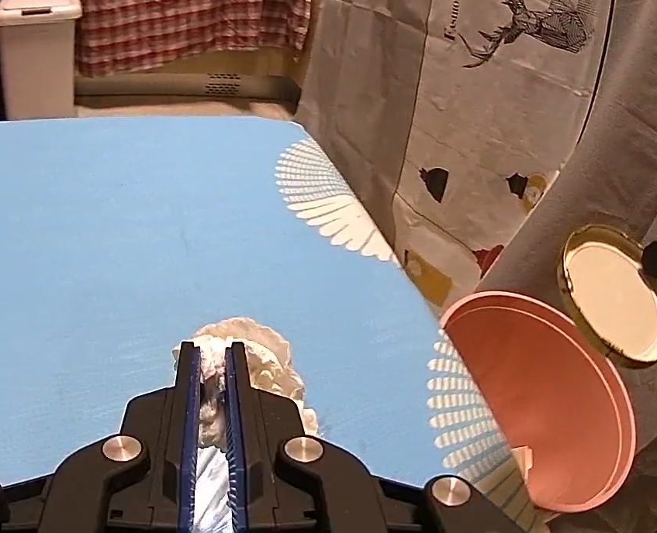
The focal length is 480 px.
- Which is further into the scene, the point at 338,70 or the point at 499,114?
- The point at 338,70.
- How far into the scene is the point at 411,472, counting from the camera?
- Roughly 27.4 centimetres.
- Find the depth of the point at 398,314.
- Roughly 37.4 centimetres.
- please estimate depth for the point at 295,56
- Roughly 126.3 centimetres.
- How far is the point at 545,42 beyond the point at 171,163 as seen from the camera?
- Roughly 8.3 centimetres.
